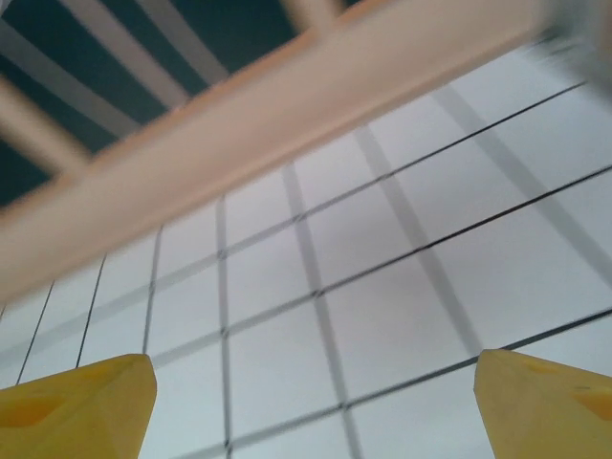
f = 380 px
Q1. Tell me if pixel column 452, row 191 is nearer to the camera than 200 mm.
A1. no

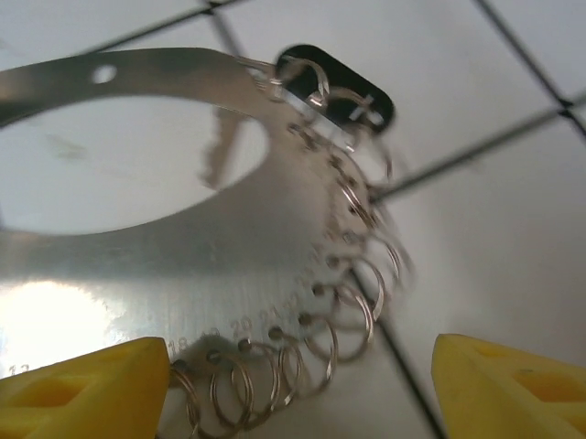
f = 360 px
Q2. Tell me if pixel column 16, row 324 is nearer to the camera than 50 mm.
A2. no

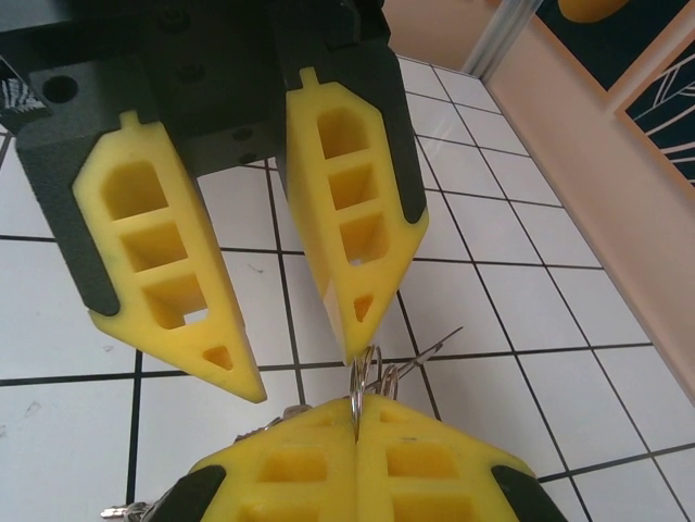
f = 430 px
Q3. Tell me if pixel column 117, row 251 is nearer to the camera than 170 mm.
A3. yes

